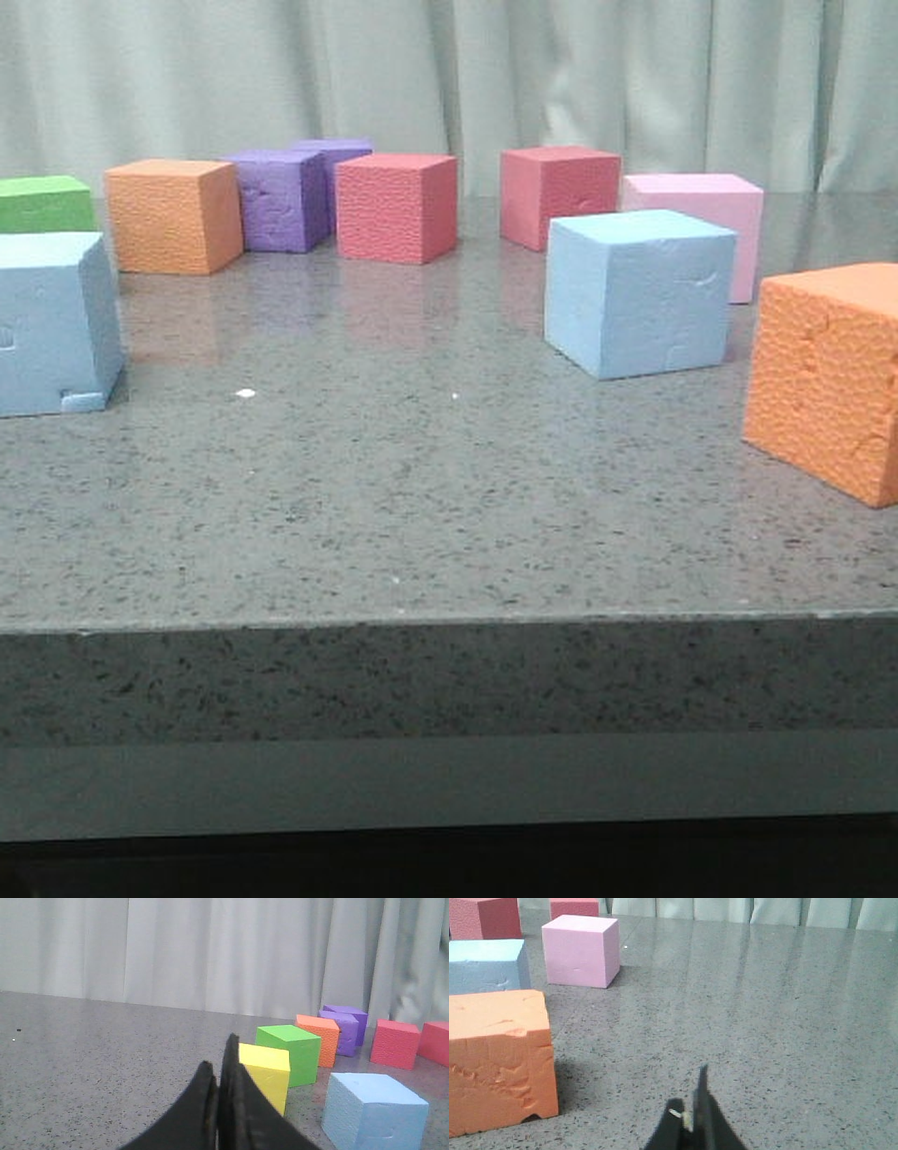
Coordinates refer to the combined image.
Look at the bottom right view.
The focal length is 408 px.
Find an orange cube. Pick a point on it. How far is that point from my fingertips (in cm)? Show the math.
Where the fingertips would meet: at (695, 1129), depth ~ 11.7 cm
Orange cube: at (488, 1059), depth ~ 21.5 cm
Ahead = object depth - fingertip depth = 21.5 - 11.7 = 9.8 cm
Right of the fingertips ~ -10.5 cm
Down from the fingertips ~ -0.9 cm
Straight-line distance = sqrt(ahead**2 + right**2 + down**2) = sqrt(9.8**2 + (-10.5)**2 + (-0.9)**2) = 14.4 cm
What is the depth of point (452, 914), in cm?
52.5
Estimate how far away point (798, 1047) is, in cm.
33.6
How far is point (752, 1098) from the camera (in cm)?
27.0
